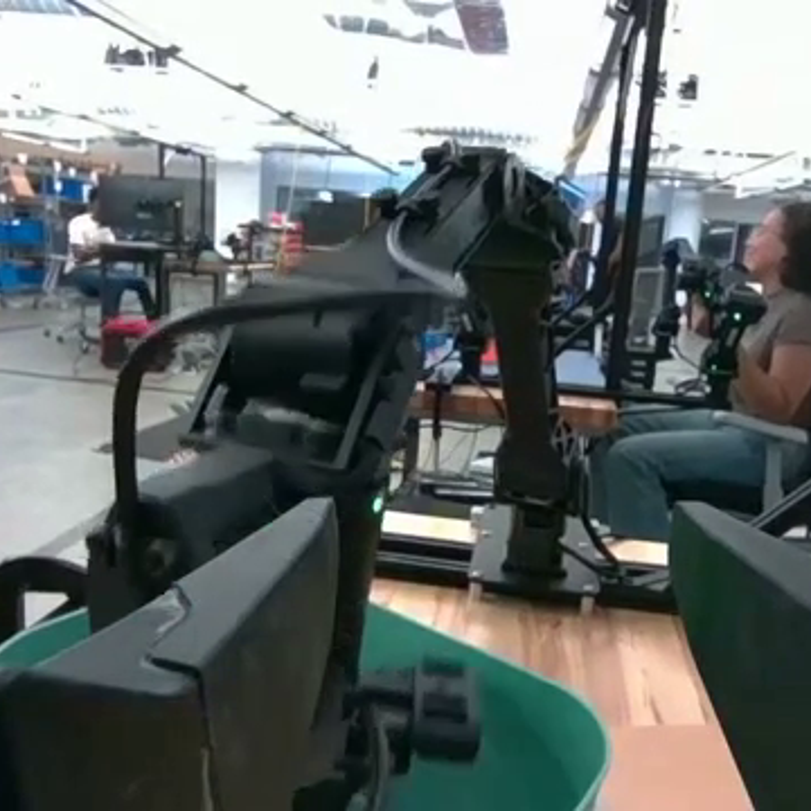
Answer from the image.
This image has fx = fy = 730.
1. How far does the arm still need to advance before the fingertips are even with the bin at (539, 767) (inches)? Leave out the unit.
7.0
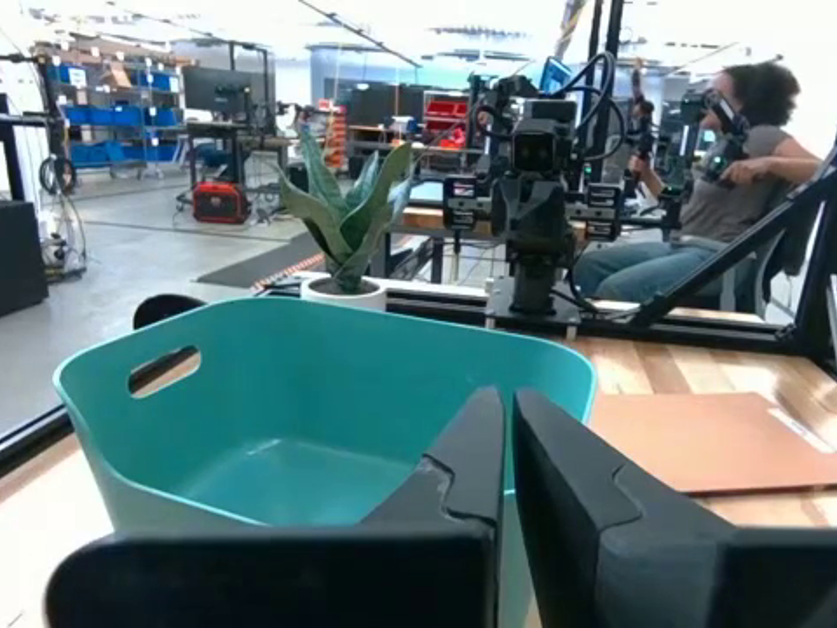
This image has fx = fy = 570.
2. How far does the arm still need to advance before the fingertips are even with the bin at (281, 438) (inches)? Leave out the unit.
11.9
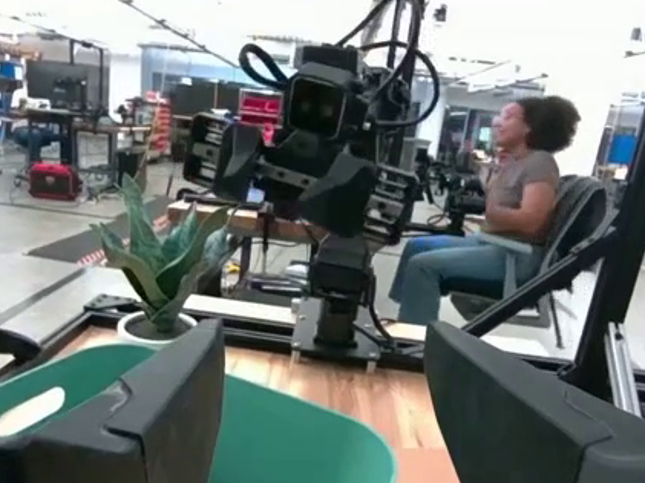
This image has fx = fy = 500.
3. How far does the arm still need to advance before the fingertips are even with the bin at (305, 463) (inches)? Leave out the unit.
8.0
